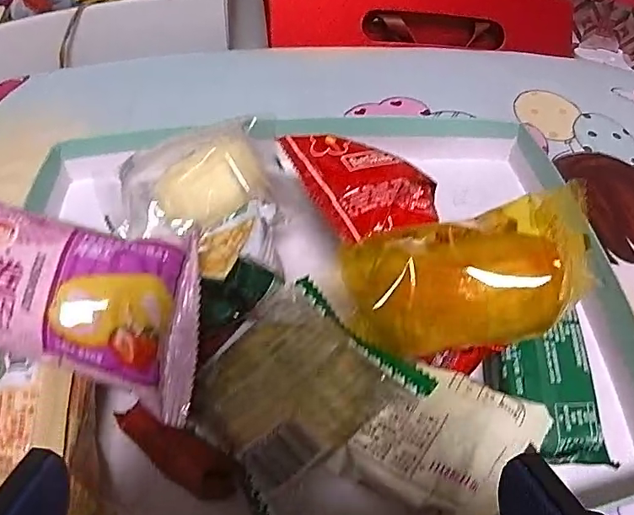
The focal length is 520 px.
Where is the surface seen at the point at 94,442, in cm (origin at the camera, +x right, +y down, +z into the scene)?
(-8.7, 7.2, 18.2)

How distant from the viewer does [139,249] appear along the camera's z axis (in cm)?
16.0

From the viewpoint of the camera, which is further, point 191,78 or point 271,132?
point 191,78

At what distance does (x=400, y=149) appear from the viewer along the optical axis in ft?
1.04

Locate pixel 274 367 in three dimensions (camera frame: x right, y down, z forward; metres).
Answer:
(-0.014, 0.037, 0.171)

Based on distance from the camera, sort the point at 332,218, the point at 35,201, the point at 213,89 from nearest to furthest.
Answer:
1. the point at 332,218
2. the point at 35,201
3. the point at 213,89

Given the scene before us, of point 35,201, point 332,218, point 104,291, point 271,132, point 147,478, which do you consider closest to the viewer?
point 104,291

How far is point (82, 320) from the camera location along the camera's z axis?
0.483 ft

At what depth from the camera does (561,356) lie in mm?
199

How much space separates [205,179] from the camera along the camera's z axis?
0.783ft

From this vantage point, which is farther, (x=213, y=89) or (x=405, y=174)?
(x=213, y=89)

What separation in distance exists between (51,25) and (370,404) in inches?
17.11

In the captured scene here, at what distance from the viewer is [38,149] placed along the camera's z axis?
320 mm

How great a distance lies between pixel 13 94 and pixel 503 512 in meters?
0.44

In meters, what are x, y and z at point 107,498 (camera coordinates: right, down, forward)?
(-0.082, 0.095, 0.177)

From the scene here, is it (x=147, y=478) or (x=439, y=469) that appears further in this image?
(x=147, y=478)

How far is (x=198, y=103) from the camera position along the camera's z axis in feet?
1.17

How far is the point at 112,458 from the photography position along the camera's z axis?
0.19 meters

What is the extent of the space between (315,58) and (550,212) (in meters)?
0.29

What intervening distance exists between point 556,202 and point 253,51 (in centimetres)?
32.0

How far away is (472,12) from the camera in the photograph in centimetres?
47.5

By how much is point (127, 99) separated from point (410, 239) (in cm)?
27.4

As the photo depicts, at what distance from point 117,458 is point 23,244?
0.317ft
